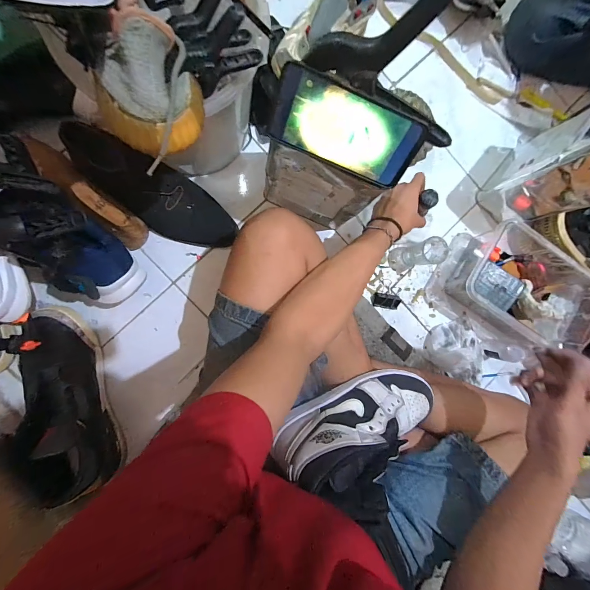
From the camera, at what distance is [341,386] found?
18.07 inches

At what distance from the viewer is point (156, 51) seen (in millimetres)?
278

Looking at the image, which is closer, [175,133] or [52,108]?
[175,133]

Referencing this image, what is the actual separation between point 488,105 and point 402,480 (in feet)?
2.491

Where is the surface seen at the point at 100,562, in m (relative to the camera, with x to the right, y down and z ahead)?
(-0.102, 0.140, 0.159)

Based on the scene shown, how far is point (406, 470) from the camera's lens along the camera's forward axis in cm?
48.5

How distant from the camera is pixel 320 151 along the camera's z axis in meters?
0.356

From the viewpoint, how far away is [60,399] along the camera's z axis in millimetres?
463

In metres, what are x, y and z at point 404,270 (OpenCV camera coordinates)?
(0.229, -0.052, 0.632)

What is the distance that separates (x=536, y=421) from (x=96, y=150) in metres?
0.758

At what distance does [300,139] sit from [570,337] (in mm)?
643

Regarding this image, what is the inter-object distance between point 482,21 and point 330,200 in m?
0.554

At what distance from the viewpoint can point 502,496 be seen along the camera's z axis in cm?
41.3

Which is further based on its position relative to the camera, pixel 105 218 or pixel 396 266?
pixel 396 266

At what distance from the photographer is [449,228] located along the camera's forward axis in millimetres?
640

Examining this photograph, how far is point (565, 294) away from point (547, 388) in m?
0.331

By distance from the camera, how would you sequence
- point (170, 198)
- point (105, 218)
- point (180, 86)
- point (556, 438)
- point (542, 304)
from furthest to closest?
point (542, 304) > point (170, 198) > point (105, 218) > point (556, 438) > point (180, 86)

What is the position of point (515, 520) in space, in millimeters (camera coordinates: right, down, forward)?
(288, 295, 397)

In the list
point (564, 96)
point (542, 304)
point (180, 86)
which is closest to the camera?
point (180, 86)

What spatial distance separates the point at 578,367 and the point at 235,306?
43.5 cm

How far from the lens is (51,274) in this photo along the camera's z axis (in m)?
0.397

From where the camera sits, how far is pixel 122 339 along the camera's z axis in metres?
0.557

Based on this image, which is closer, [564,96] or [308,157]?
[308,157]
